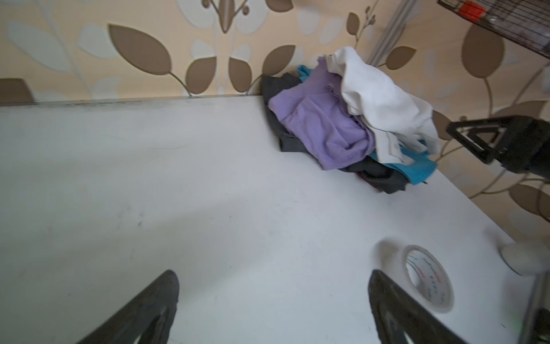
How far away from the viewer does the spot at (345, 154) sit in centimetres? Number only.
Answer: 44.9
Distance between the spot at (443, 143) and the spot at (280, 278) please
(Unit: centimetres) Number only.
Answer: 70.9
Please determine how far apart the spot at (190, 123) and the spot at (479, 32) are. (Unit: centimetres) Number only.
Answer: 80.6
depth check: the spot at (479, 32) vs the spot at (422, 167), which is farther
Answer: spot at (479, 32)
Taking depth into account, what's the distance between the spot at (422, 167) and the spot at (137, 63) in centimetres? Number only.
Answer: 64.0
